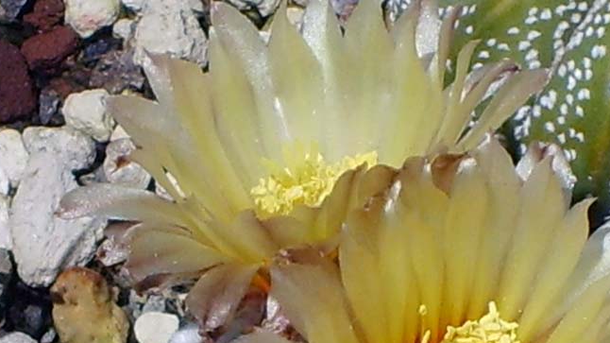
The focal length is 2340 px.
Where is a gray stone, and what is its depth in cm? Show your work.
Position in the image: (45, 227)
Opposite edges: (42, 154), (52, 282)
Span in pixels = sqrt((52 - 42)^2 + (282 - 154)^2) = 128 px
Actual span: about 2.1 cm
Depth = focal length * actual span / span in pixels = 2340 * 2.1 / 128 = 38.4 cm
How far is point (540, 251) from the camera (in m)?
0.28
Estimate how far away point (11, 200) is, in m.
0.38
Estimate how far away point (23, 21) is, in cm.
40.0
